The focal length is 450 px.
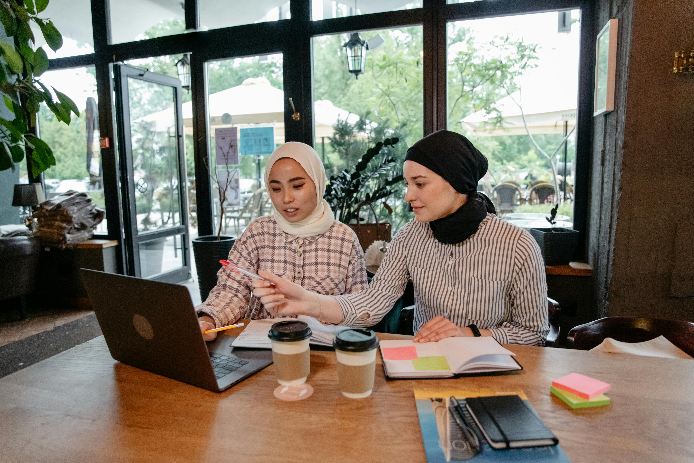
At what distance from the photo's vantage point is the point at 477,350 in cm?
108

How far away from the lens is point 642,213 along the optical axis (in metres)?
2.42

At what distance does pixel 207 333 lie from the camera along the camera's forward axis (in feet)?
4.15

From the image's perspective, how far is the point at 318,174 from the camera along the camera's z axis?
1.81m

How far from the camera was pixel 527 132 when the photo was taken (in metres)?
3.27

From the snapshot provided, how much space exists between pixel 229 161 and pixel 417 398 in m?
3.49

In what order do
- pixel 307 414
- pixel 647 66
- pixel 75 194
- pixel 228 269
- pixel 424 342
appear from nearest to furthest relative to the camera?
pixel 307 414, pixel 424 342, pixel 228 269, pixel 647 66, pixel 75 194

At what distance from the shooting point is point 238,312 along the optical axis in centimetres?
157

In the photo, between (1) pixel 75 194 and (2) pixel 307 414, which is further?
(1) pixel 75 194

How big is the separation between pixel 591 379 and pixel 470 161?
29.8 inches

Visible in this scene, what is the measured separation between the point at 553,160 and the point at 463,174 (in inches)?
83.0

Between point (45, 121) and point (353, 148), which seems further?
point (45, 121)

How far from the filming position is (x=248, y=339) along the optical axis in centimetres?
126

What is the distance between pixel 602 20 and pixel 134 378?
3209 millimetres

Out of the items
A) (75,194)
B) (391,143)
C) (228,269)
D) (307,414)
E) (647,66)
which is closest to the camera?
(307,414)

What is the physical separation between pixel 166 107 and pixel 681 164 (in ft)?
14.5

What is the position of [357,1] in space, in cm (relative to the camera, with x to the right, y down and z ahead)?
(8, -175, 345)

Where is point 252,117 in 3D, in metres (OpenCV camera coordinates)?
(-0.82, -0.99, 3.95)

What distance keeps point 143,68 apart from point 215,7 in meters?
1.01

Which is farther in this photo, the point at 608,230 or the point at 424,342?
the point at 608,230

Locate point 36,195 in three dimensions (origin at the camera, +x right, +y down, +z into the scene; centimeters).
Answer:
(-291, -33, 425)

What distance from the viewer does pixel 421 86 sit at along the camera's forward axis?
339 centimetres

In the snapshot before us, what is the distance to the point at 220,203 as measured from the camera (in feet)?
12.9
